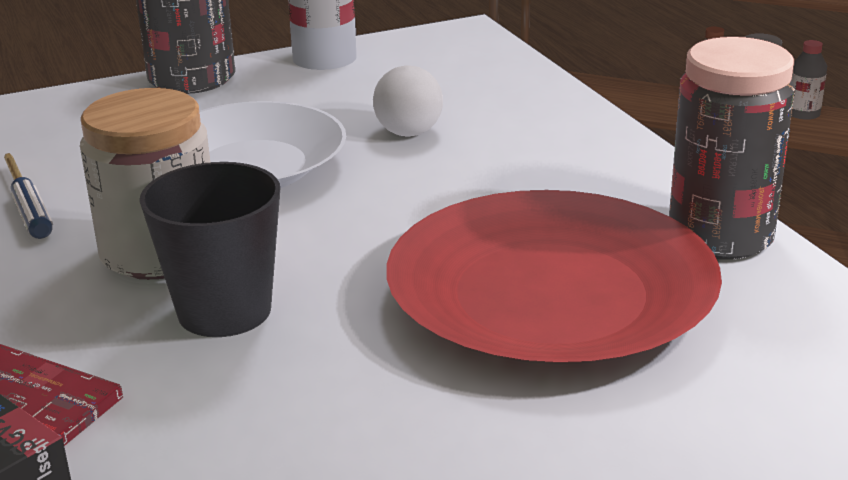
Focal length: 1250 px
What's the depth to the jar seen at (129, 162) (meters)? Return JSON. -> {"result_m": 0.780}
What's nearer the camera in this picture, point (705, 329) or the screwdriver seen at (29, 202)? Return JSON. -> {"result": "point (705, 329)"}
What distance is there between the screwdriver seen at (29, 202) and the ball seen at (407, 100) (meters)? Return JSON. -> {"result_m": 0.294}
